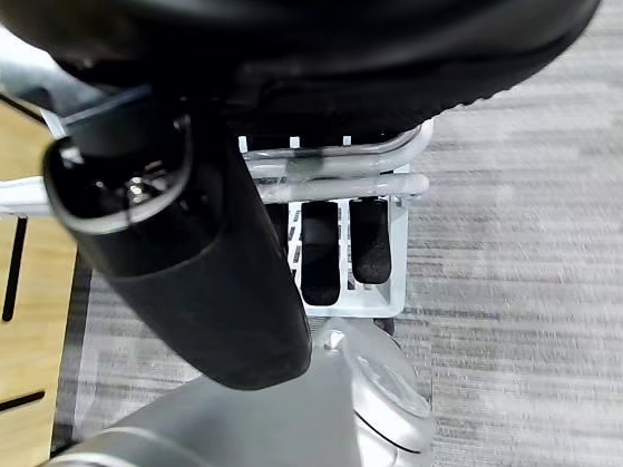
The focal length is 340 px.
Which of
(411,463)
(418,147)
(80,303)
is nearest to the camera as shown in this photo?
(418,147)

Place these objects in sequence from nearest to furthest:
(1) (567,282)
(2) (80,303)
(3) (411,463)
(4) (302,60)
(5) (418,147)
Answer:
(4) (302,60), (5) (418,147), (3) (411,463), (1) (567,282), (2) (80,303)

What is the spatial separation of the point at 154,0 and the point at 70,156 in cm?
3.1

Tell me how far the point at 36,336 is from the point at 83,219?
65.8cm

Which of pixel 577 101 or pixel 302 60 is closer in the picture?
pixel 302 60

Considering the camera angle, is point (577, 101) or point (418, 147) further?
point (577, 101)

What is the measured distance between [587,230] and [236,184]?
69.5 cm

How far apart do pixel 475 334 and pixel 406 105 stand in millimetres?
597

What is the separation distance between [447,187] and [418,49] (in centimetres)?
61.4

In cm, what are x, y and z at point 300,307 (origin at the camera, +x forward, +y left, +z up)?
(8.6, 0.3, -1.9)

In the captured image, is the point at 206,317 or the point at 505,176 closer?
the point at 206,317

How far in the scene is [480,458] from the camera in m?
0.54

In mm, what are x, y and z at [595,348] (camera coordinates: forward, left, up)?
(543, -444, -180)

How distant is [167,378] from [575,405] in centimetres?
69.5

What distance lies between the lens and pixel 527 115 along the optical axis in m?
0.62

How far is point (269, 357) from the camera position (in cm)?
8.4

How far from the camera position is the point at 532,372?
0.55 m

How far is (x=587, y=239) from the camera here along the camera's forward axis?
574 mm

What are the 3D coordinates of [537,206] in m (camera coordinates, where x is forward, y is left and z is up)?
(0.593, -0.382, 0.045)

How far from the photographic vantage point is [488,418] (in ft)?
1.79

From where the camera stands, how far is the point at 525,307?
1.863 ft

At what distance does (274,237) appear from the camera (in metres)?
0.07

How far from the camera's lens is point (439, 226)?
0.61 meters
